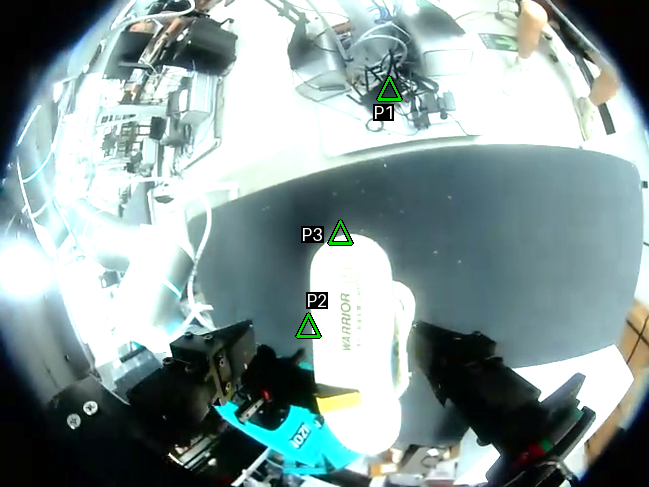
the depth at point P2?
About 40.8 cm
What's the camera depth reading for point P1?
About 71.6 cm
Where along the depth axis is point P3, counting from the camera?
About 33.1 cm
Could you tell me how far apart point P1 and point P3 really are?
About 81.7 cm
